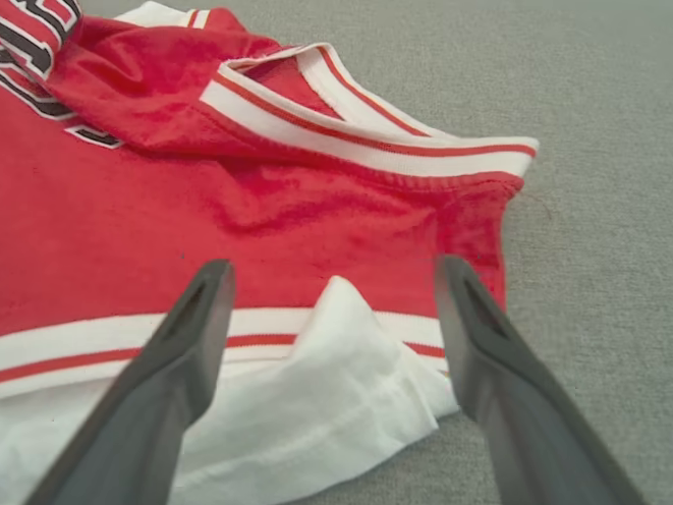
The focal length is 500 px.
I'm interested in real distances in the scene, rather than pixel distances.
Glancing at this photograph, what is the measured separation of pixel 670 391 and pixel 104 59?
250mm

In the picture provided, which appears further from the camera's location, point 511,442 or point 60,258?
point 60,258

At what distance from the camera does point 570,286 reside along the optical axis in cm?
18.7

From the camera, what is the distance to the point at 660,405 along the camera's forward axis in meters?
0.162

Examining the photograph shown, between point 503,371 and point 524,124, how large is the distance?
19.7 cm

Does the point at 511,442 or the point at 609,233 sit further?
the point at 609,233

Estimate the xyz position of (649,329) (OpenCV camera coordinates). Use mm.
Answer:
(108, 27, 178)

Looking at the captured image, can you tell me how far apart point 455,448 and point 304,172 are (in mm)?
109

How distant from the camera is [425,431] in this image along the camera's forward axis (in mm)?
144

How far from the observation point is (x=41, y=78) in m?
0.168

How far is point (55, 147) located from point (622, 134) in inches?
10.03

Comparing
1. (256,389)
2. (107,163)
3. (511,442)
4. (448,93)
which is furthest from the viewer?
(448,93)

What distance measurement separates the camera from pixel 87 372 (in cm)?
13.6

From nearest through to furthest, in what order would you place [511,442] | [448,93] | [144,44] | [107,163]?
[511,442], [107,163], [144,44], [448,93]

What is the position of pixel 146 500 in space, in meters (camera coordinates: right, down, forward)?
(-0.026, 0.034, 0.068)

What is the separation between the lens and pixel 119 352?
0.141 m

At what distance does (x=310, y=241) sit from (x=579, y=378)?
9.8 cm

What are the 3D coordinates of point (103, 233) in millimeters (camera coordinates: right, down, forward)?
(-75, -6, 158)

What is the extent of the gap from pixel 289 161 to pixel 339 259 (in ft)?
0.164

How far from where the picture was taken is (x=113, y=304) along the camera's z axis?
0.484 feet

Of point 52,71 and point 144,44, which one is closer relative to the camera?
point 52,71

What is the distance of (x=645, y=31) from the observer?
35.3 cm

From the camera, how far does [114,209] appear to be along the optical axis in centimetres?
16.4
